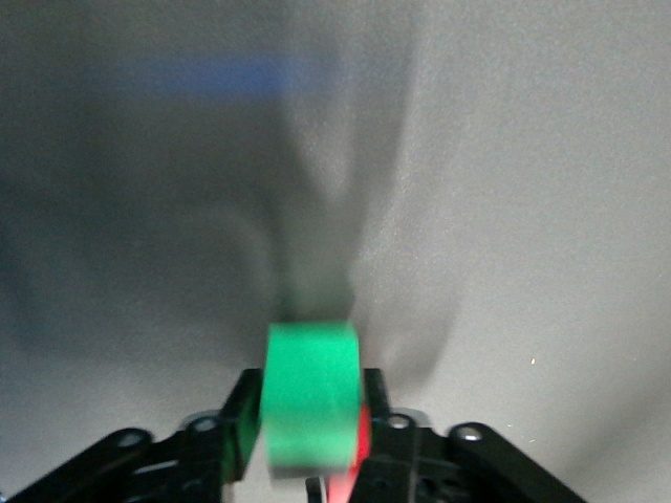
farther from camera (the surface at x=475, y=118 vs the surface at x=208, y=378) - The surface at x=208, y=378
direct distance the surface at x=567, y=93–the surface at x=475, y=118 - 29 mm
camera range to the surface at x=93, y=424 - 195 mm
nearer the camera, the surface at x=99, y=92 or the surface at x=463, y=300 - The surface at x=99, y=92
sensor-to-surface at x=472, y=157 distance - 131 mm
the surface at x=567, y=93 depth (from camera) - 122 mm
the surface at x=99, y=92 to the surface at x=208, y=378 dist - 127 mm
